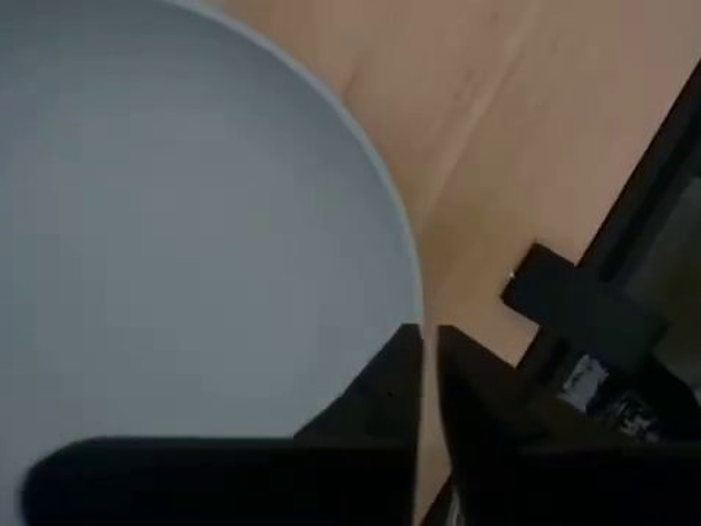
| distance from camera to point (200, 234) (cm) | 17.6 |
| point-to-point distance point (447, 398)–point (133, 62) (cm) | 14.8 |
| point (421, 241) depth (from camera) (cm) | 17.5 |
